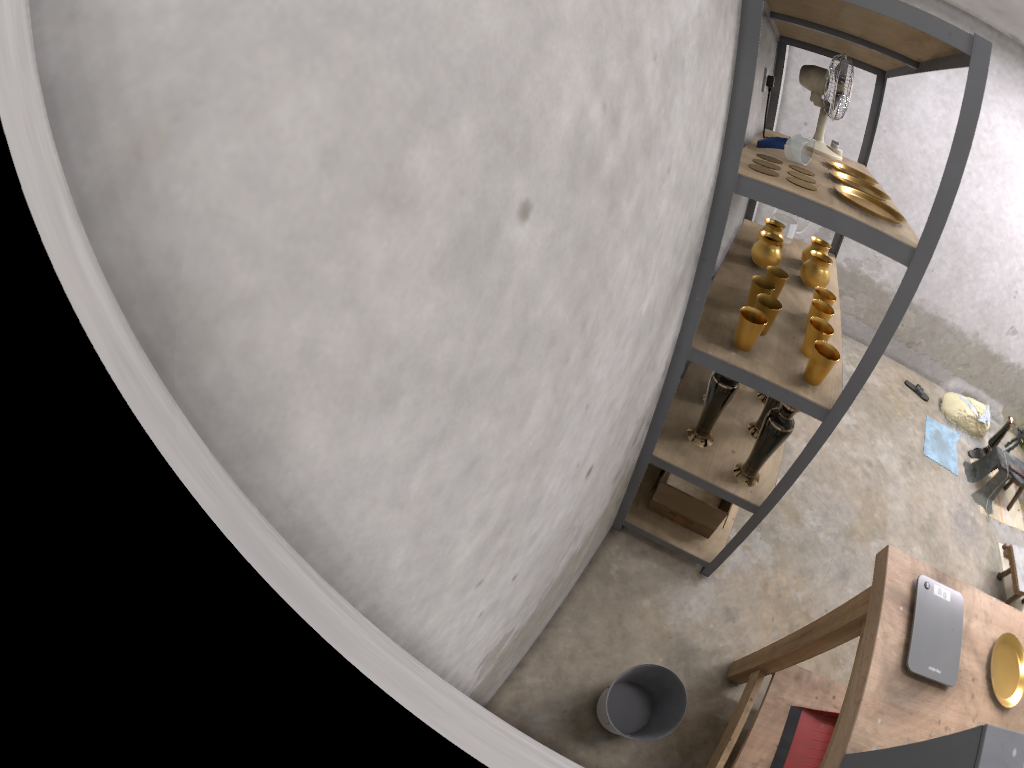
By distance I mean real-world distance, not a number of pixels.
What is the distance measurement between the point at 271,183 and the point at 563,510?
2.030 feet

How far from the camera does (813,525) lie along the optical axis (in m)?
1.548

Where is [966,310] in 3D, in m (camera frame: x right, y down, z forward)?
(3.221, -0.521, 1.775)

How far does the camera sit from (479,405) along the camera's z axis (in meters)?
0.273

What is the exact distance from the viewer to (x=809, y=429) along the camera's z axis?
76.86 inches

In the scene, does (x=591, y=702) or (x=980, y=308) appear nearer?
(x=591, y=702)

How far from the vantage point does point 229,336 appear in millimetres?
114

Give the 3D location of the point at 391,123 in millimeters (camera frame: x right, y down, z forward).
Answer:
(-43, -92, 129)

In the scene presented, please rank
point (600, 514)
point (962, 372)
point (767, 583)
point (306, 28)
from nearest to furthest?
point (306, 28)
point (600, 514)
point (767, 583)
point (962, 372)

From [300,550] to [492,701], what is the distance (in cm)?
137.1

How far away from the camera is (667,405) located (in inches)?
43.25

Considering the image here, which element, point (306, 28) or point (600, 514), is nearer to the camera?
point (306, 28)

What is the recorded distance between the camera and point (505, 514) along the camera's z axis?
41.1cm

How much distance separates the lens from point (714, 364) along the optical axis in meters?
0.939

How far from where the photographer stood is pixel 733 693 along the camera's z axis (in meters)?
1.094

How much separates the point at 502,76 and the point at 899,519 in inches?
99.97

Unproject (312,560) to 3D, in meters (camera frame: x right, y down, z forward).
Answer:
(-0.101, 0.089, 0.188)

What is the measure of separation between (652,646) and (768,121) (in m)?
2.053

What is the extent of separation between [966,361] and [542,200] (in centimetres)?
380.1

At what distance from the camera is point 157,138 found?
68mm

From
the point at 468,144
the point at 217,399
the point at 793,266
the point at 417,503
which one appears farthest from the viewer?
the point at 793,266

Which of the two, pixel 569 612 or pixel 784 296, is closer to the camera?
pixel 784 296

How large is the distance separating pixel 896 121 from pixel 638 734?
3.405m
